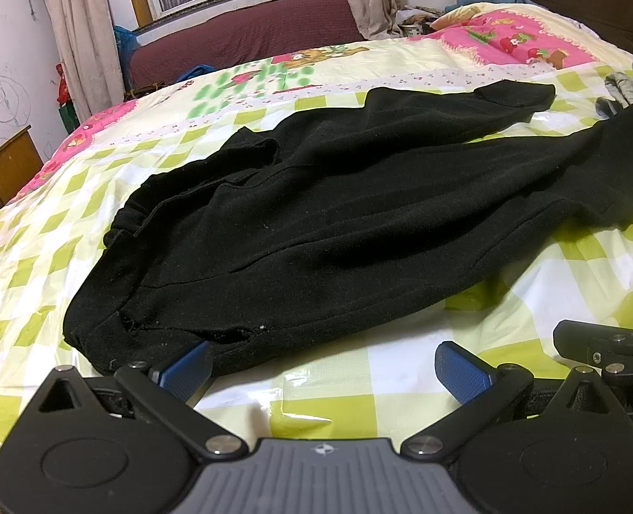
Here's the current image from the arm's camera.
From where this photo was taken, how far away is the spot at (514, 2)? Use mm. 770 mm.
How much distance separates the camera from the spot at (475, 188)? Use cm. 26.7 cm.
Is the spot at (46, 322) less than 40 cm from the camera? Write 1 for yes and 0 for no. 1
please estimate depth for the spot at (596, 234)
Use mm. 214 mm.
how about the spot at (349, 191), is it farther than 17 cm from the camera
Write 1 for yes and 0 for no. 1
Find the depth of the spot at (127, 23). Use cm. 167.9 cm.
